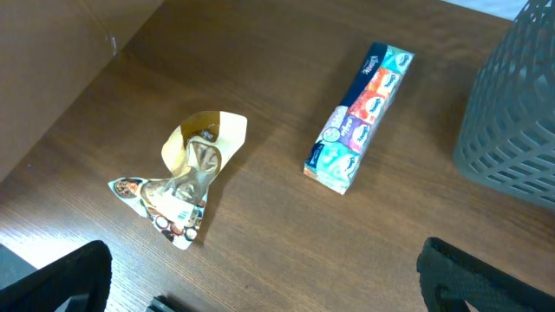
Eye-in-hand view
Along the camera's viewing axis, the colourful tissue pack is 39.8 centimeters out.
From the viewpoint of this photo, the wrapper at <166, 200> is 40.6 centimeters away.
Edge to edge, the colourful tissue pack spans 6.7 centimeters.
